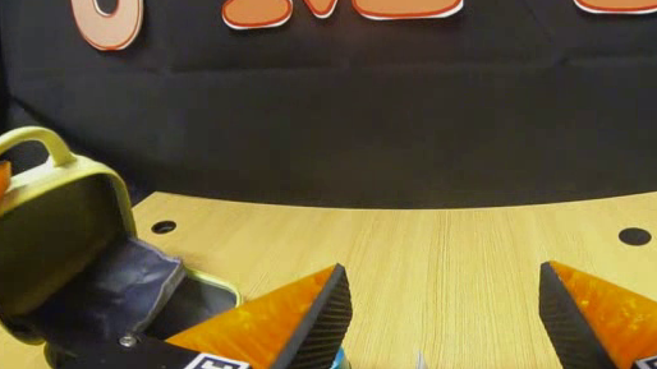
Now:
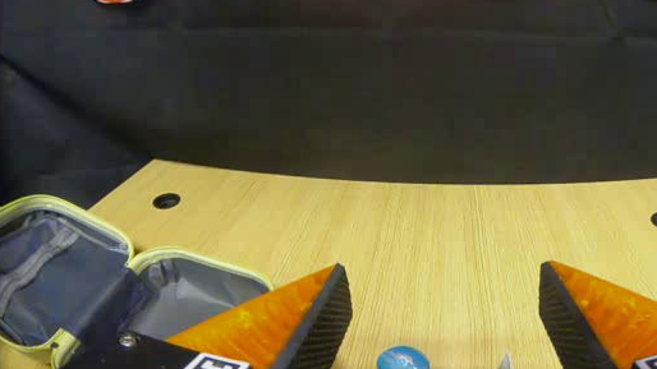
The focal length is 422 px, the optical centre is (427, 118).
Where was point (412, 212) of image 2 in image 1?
[382, 235]
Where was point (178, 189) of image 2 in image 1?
[174, 217]
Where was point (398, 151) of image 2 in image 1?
[367, 178]
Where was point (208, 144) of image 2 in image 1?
[200, 176]
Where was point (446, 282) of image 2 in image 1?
[406, 298]
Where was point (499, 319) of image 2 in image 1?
[451, 332]
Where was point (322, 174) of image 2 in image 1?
[302, 201]
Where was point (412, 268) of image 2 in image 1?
[375, 286]
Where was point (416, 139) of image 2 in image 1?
[382, 167]
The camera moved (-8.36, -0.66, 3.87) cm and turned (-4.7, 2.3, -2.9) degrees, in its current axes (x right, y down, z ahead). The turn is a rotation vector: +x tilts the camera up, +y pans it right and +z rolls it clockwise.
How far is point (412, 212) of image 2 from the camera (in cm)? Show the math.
Match in image 1: (382, 235)
Lens distortion: too large to triangulate
Depth ≈ 61.1 cm
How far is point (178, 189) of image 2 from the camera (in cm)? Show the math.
Match in image 1: (174, 217)
Lens distortion: too large to triangulate
Depth ≈ 62.7 cm
